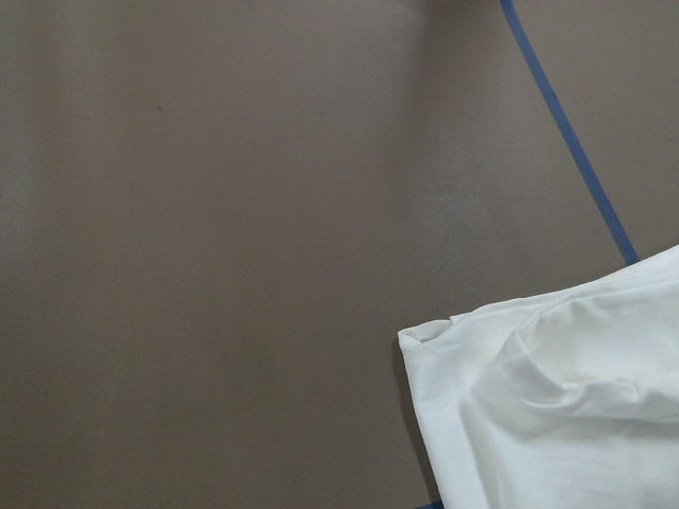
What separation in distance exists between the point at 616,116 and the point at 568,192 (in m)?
0.08

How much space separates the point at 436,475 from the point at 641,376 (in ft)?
0.45

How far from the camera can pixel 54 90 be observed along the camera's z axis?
340 millimetres

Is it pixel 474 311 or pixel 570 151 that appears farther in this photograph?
pixel 570 151

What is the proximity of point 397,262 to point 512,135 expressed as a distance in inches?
5.19

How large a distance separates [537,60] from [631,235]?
151 millimetres

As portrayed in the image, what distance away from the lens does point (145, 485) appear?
255 millimetres

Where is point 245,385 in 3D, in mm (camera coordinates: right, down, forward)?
(-53, 72, 276)

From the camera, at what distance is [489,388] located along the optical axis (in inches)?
11.05

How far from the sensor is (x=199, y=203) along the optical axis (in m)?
0.32

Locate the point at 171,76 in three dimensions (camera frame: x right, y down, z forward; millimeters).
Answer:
(-120, -128, 350)

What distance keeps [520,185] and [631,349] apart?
124mm

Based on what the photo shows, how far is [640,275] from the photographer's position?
0.31m

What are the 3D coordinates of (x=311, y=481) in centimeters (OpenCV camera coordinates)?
(-1.5, 11.8, 25.9)

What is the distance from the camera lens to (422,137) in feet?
1.13

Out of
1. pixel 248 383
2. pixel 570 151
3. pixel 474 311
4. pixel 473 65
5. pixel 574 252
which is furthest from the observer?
pixel 473 65

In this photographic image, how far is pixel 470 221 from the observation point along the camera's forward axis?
323 mm

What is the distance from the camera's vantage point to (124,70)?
1.147 ft

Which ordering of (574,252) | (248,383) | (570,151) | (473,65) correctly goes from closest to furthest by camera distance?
(248,383)
(574,252)
(570,151)
(473,65)

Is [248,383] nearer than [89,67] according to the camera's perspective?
Yes

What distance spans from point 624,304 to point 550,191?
0.09 m

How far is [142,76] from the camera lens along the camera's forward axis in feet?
1.15

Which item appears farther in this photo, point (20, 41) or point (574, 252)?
point (20, 41)
